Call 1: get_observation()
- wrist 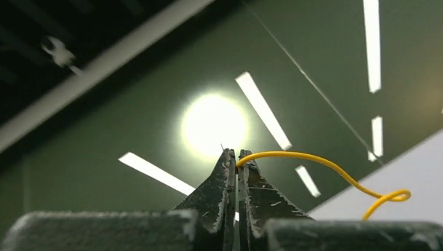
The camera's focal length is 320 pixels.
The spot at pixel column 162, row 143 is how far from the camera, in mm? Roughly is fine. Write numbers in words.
nine hundred millimetres

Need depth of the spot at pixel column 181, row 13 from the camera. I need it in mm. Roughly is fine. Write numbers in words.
one thousand five millimetres

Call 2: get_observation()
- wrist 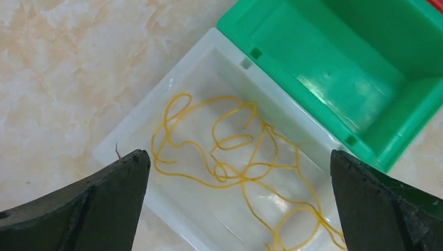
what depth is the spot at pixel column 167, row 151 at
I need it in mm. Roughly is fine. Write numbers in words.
two hundred eighty-six millimetres

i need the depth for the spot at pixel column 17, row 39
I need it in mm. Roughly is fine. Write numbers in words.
two hundred ninety-eight millimetres

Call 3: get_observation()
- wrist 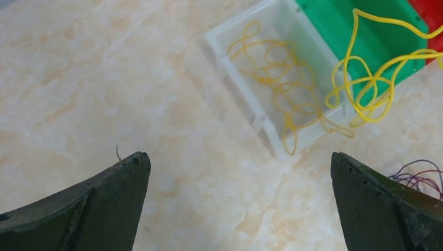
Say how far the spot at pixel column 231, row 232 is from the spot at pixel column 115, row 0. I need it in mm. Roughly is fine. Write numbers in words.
three hundred seventy-four millimetres

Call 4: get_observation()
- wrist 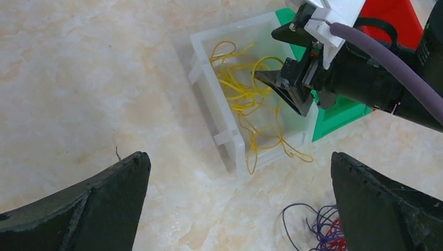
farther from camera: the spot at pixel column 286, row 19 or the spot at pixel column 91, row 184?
the spot at pixel column 286, row 19

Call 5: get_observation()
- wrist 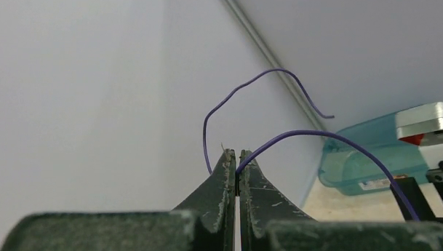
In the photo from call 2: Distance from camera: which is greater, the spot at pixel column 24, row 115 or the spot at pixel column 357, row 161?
the spot at pixel column 24, row 115

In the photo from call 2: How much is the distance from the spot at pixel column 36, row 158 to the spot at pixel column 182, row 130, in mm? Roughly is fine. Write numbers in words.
one hundred thirty-four millimetres

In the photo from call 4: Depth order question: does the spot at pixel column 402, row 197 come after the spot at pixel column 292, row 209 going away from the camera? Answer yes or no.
no

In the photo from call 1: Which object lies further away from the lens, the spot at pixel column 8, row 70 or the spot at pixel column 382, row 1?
the spot at pixel column 8, row 70

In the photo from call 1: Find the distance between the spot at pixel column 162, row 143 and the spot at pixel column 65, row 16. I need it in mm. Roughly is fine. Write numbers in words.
five hundred thirty-eight millimetres

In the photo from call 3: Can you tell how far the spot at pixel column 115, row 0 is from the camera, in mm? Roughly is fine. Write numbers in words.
four hundred seventy-two millimetres

